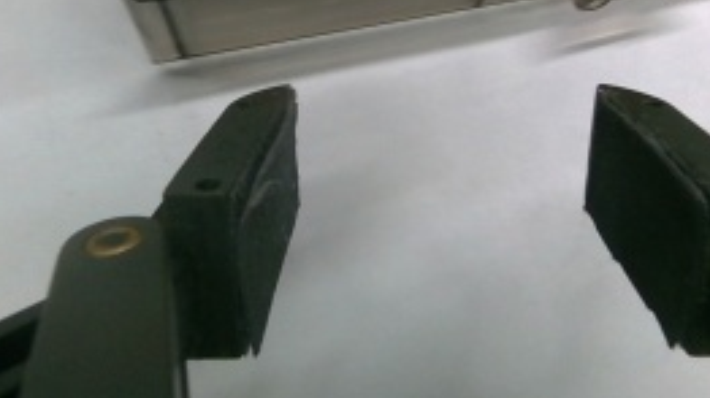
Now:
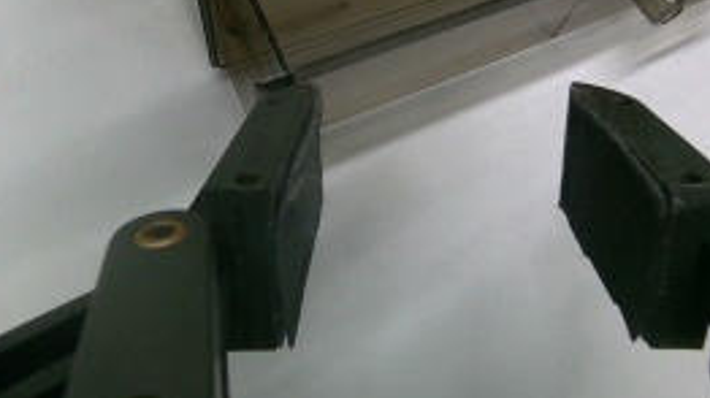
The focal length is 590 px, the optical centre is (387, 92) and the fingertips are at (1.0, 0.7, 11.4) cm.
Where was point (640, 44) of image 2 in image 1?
[575, 30]
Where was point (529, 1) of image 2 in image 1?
out of view
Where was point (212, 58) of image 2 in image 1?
out of view
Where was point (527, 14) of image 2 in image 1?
out of view
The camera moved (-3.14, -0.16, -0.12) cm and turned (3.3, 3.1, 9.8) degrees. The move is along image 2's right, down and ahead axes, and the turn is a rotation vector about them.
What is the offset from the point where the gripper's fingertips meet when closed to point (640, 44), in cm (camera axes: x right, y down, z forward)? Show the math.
Same point in image 1: (575, 30)
Lens distortion: small
With the camera's turn undone = (575, 30) rotated by (-3.3, -3.1, -9.8) degrees = (529, 37)
Parallax in x = 529 − 640 = -111 px
Pixels from centre = 529 − 387 = 142 px
Depth = (focal length × move right − pixels from centre × move ahead) / parallax = (590 × (-3.14) − 142 × (-0.12)) / (-111) = (-1852.6 − (-17.04)) / (-111) = -1835.56 / (-111) = 16.5 cm
Right of the camera = (x − centre x) × depth / focal length = (640 − 387) × 16.5 / 590 = 7.1 cm
Down from the camera = (y − centre y) × depth / focal length = (44 − 92) × 16.5 / 590 = -1.3 cm
Offset = (right, down, depth) − fingertips = (7.1, -1.3, 16.5) − (1.0, 0.7, 11.4) = (6.1, -2.0, 5.1) cm
Between the fingers? no
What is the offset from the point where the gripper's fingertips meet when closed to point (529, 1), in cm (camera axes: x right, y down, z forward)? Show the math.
Same point in image 1: out of view, so can't triangulate
Depth by eye ≈ 12.1 cm
Right of the camera = (x − centre x) × depth / focal length = (529 − 387) × 12.1 / 590 = 2.9 cm
Down from the camera = (y − centre y) × depth / focal length = (1 − 92) × 12.1 / 590 = -1.9 cm
Offset = (right, down, depth) − fingertips = (2.9, -1.9, 12.1) − (1.0, 0.7, 11.4) = (1.9, -2.6, 0.7) cm
Between the fingers? no
